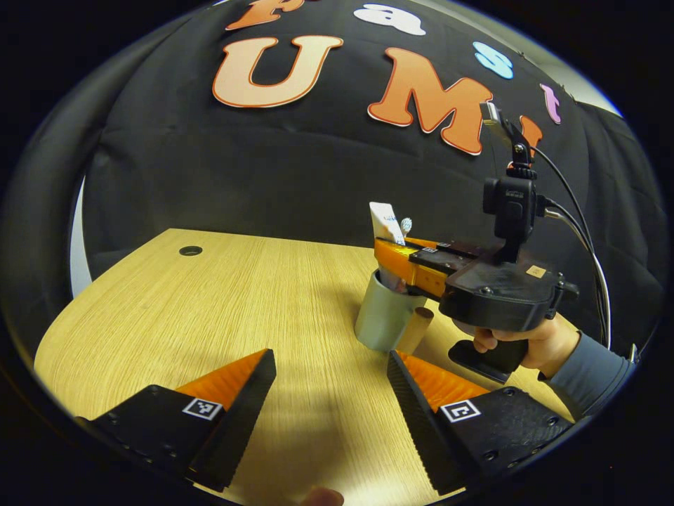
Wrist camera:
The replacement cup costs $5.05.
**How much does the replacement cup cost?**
$5.05

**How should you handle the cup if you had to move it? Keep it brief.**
Keep it upright and grip gently

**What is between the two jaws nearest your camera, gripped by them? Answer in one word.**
Nothing

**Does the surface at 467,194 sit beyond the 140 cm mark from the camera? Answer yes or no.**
no

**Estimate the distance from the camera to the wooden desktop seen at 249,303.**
The wooden desktop seen at 249,303 sits about 33.1 cm away.

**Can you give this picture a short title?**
Handheld gripper at a desk

